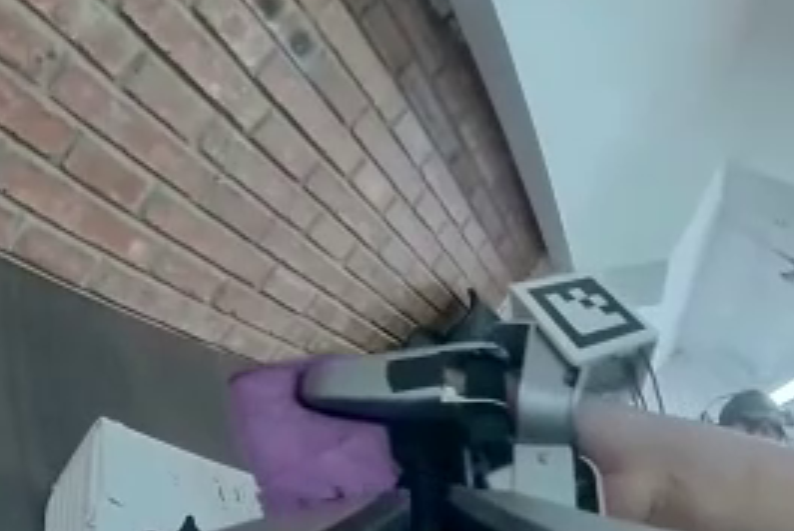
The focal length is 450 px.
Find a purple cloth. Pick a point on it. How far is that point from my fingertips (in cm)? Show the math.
Where the fingertips would meet: pixel (448, 479), depth ≈ 11.0 cm
Purple cloth: pixel (307, 460), depth ≈ 20.0 cm
Forward = object depth − fingertip depth = 20.0 − 11.0 = 9.0 cm
Right of the fingertips ≈ -6.0 cm
Down from the fingertips ≈ 3.6 cm
Distance = √(forward² + right² + down²) = √(9.0² + (-6.0)² + 3.6²) = 11.4 cm
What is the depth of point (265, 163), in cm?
63.4
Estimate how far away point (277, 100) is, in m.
0.601
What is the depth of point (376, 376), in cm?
22.4
